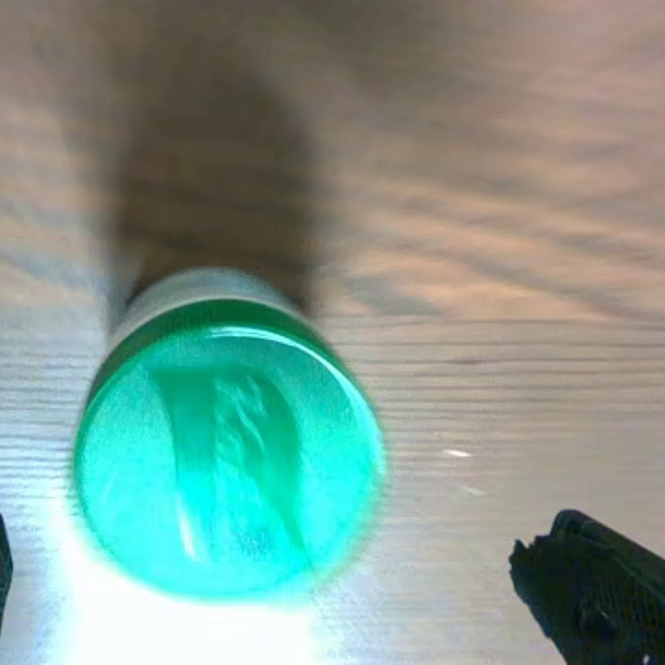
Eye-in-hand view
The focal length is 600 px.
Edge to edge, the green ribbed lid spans 6.3cm.
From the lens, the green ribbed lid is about 12.3cm away.
